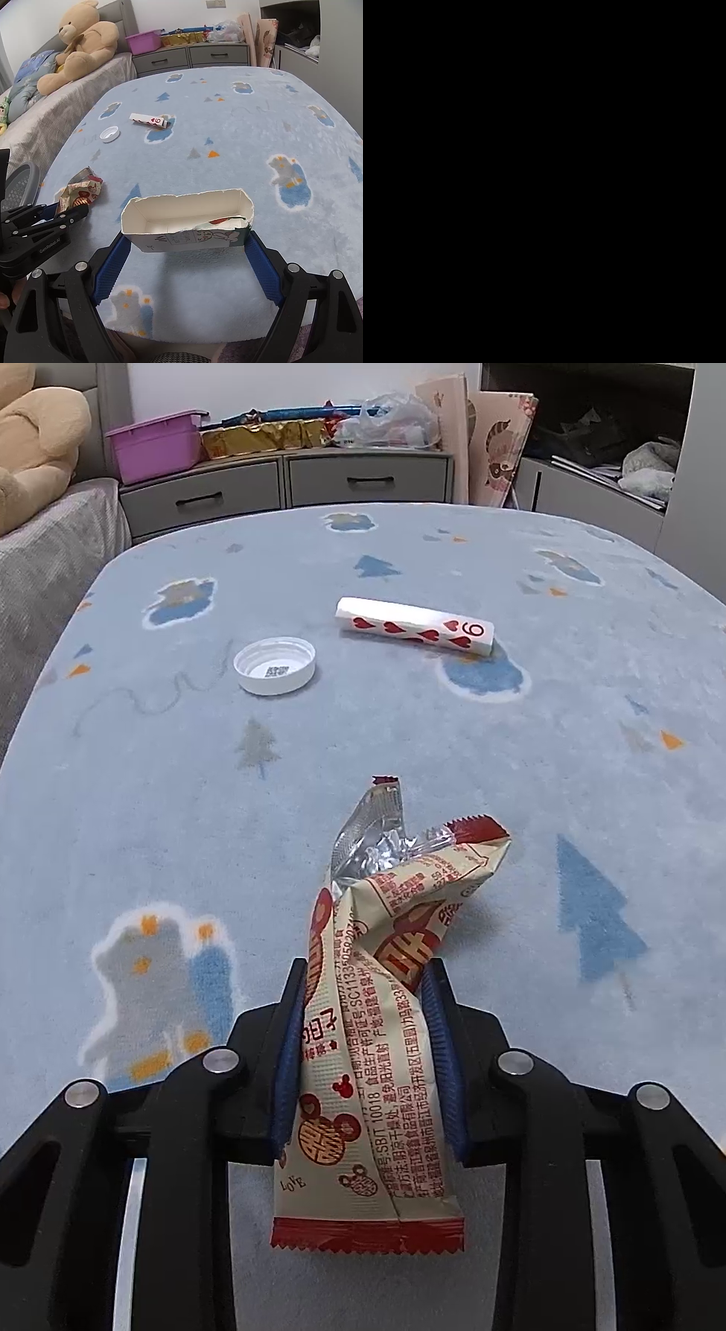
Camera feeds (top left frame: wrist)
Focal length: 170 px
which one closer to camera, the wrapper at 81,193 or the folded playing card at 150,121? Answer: wrapper
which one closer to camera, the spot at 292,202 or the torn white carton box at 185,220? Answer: torn white carton box at 185,220
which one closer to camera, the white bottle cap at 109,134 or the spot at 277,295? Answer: spot at 277,295
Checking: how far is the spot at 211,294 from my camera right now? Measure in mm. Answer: 127
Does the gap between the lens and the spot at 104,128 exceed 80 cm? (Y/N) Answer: N.
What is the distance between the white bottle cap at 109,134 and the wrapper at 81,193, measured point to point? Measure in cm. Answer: 17
